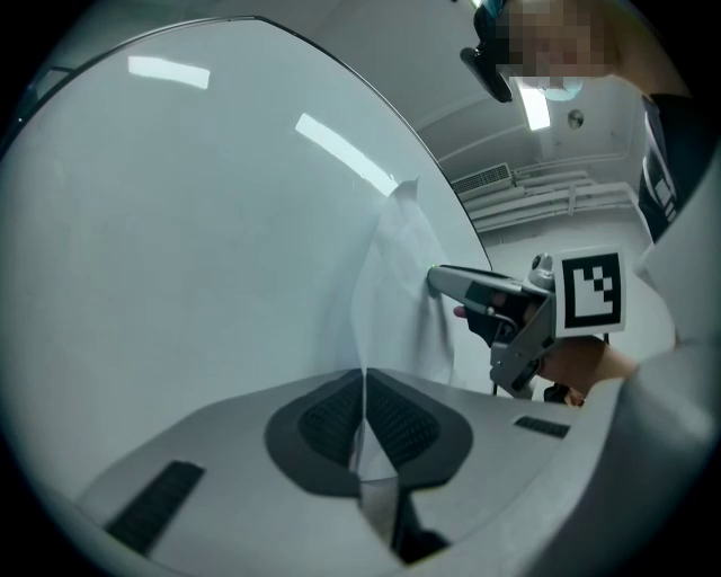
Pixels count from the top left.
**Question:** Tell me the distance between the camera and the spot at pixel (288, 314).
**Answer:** 86 millimetres

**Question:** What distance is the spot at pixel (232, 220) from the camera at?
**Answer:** 69 millimetres

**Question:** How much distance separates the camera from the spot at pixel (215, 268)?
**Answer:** 63 millimetres

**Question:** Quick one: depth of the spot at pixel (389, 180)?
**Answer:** 177 millimetres

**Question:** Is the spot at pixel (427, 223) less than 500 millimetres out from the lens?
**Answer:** yes

